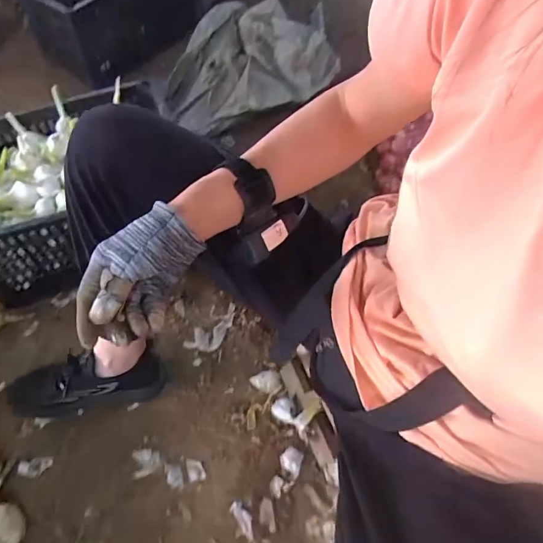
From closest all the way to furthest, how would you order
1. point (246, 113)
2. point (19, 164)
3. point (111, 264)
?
point (111, 264)
point (19, 164)
point (246, 113)

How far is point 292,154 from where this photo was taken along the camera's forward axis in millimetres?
410

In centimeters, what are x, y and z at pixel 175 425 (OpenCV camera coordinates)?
(-16.9, 26.8, 71.1)

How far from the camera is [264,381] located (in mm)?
744

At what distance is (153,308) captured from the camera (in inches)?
14.94

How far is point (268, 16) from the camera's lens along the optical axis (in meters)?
1.144

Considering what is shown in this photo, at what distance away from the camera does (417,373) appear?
39.6cm

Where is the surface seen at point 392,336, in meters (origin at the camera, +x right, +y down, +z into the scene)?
(0.113, 0.062, 0.413)

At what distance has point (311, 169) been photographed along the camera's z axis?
426 mm

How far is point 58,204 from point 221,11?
76.1cm

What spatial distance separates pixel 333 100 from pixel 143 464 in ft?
2.019

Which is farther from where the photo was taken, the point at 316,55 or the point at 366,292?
the point at 316,55

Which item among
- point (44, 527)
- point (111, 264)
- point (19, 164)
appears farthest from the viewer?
point (19, 164)

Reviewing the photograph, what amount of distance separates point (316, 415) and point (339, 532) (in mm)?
300

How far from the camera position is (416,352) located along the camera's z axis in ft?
1.321

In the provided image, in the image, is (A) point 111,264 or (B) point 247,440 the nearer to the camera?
(A) point 111,264

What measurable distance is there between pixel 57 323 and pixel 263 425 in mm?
458

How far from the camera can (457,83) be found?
0.251 meters

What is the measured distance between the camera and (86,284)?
1.165 ft

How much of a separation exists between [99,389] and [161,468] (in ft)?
0.541

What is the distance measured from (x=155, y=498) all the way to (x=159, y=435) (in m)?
0.095

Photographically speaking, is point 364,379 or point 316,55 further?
point 316,55

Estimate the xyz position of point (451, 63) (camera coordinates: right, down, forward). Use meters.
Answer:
(0.104, -0.122, 0.254)
